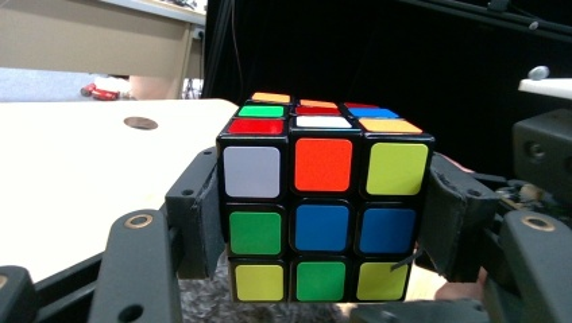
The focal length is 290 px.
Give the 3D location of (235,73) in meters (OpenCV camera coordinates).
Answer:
(-0.255, -0.448, 1.480)

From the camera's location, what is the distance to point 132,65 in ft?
5.360

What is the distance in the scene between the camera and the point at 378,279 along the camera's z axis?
0.100 metres

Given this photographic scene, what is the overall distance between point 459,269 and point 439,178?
25mm

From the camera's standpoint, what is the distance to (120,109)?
1.515 ft

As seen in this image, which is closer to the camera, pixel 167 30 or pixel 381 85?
pixel 381 85

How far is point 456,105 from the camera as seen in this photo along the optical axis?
3.387 feet

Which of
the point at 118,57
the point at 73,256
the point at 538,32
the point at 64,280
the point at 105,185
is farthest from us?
the point at 118,57

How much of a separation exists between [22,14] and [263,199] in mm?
1601

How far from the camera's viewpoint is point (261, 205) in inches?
3.58

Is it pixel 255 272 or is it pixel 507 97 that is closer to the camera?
pixel 255 272

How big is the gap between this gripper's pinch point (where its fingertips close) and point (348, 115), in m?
0.024

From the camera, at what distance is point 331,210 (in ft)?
0.298

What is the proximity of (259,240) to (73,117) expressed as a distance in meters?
0.418

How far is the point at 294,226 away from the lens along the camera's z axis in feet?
0.306

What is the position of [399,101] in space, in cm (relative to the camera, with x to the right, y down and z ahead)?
(44.0, -23.2, 112.4)

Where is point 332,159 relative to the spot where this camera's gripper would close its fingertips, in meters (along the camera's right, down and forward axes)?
(0.004, -0.003, -0.025)

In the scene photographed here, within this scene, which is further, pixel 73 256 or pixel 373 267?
pixel 73 256

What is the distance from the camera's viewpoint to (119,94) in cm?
202.3

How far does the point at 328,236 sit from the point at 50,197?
0.924 ft

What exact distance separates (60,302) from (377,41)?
1228 mm

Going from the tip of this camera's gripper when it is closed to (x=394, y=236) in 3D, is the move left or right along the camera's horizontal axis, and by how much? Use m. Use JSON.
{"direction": "right", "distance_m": 0.025}

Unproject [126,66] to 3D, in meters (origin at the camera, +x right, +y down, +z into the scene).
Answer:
(-0.881, -0.527, 1.607)

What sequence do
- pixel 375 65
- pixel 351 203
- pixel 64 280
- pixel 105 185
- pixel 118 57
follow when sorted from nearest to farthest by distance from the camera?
pixel 64 280
pixel 351 203
pixel 105 185
pixel 375 65
pixel 118 57

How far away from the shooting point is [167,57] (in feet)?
5.721

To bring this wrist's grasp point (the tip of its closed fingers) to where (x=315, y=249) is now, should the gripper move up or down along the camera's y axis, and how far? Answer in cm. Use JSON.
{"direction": "down", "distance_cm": 2.7}

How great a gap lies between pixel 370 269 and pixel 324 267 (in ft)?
0.051
